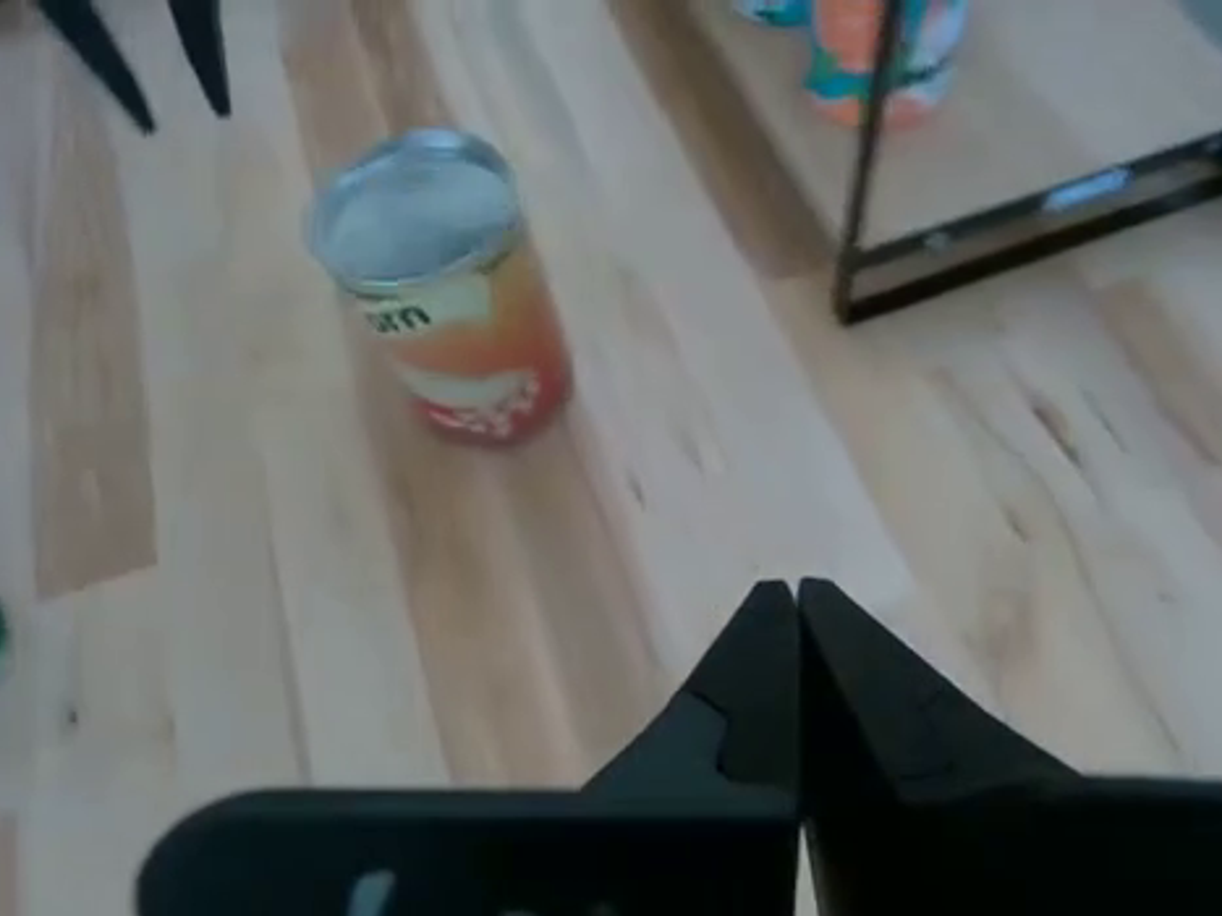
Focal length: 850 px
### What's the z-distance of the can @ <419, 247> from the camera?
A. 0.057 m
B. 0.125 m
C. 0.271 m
C

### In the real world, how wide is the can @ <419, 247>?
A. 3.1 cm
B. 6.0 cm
B

